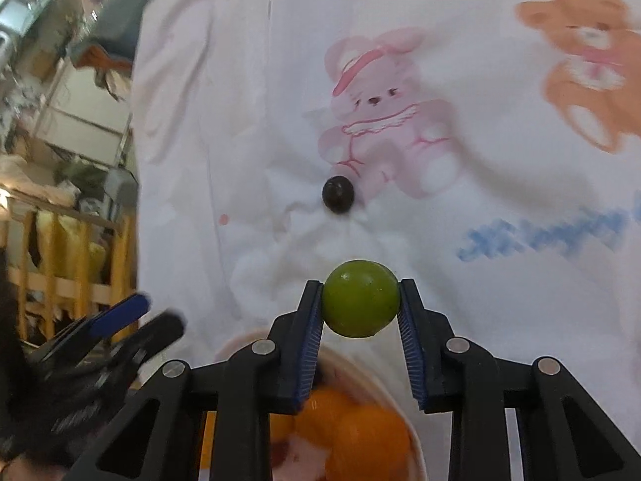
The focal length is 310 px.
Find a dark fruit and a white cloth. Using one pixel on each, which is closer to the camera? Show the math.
Dark fruit: at (338, 193), depth ≈ 21.0 cm
White cloth: at (547, 304), depth ≈ 13.2 cm
Depths: 13.2 < 21.0
Closer to the camera: white cloth
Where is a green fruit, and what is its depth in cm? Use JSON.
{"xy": [361, 297], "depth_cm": 10.7}
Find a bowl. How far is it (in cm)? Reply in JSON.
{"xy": [413, 443], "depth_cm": 13.1}
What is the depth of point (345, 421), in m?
0.13
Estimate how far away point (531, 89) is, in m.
0.15
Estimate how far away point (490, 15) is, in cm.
17.4
